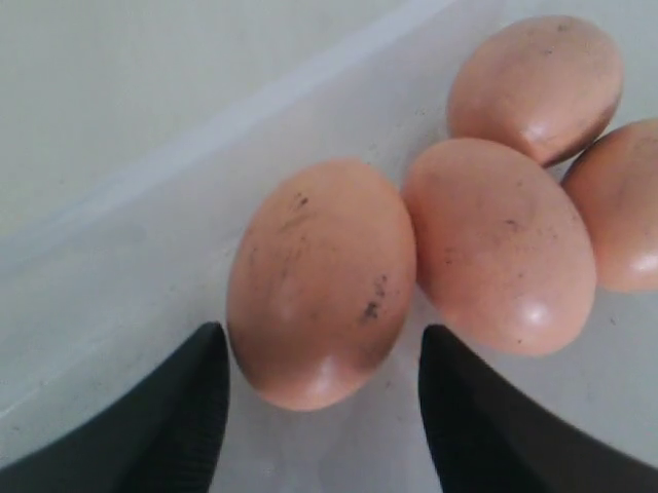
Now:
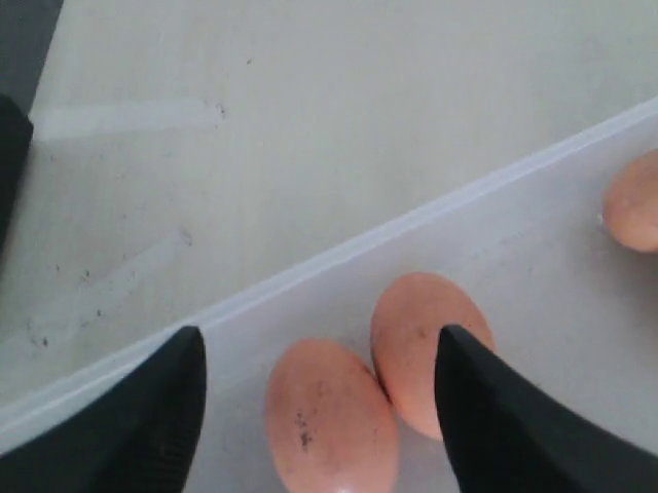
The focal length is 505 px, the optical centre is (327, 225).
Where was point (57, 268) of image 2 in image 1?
out of view
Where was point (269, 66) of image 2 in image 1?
out of view
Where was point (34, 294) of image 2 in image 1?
out of view
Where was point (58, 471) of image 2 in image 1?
on the gripper
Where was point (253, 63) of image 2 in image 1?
out of view
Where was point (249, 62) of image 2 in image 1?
out of view
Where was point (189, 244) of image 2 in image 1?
out of view
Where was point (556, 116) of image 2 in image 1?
out of view
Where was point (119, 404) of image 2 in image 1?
on the gripper
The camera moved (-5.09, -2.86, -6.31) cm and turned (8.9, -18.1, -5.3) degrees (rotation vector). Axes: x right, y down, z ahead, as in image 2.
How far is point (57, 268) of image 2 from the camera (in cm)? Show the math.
Same point in image 1: out of view, so can't triangulate
Depth ≈ 23.9 cm
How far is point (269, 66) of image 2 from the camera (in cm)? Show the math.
Same point in image 1: out of view, so can't triangulate
Depth ≈ 29.5 cm
